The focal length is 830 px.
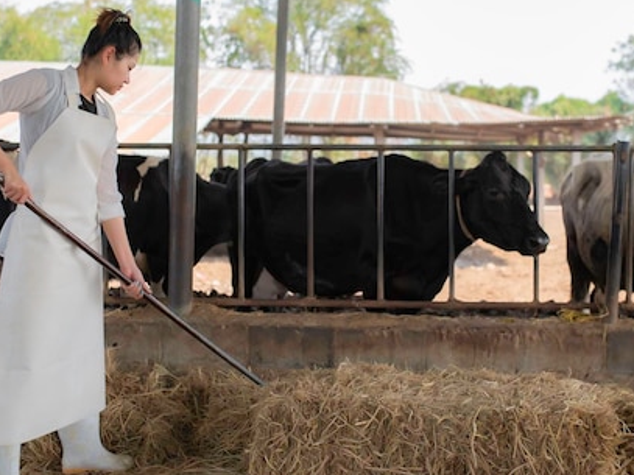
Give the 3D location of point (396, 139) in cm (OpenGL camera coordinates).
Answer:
(178, 220, -1853)

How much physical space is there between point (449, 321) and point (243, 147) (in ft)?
5.19

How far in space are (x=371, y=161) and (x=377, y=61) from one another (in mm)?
36924

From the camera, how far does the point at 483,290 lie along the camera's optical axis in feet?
39.5

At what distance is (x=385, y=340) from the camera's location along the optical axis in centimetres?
471

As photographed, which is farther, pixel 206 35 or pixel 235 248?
pixel 206 35

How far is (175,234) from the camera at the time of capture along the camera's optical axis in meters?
4.89

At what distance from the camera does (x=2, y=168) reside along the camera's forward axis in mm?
3001

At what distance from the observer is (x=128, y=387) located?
4.37 metres

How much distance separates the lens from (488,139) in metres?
18.2

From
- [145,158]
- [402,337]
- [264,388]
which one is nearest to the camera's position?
[264,388]

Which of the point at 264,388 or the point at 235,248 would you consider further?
the point at 235,248

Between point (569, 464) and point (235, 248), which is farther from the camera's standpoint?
point (235, 248)

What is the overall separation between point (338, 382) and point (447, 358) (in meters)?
1.15

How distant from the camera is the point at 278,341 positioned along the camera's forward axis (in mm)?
4769

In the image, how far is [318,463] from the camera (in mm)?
3444

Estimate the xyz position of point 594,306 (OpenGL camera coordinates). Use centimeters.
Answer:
(170, -42, -508)

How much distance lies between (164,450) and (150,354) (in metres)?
0.83

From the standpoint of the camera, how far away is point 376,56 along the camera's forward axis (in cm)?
4208

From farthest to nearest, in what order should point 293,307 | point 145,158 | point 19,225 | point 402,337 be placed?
point 145,158
point 293,307
point 402,337
point 19,225

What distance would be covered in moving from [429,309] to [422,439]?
201 cm

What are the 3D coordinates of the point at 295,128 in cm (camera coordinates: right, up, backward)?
(-40, 203, -1542)

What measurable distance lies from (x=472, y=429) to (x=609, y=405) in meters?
0.67
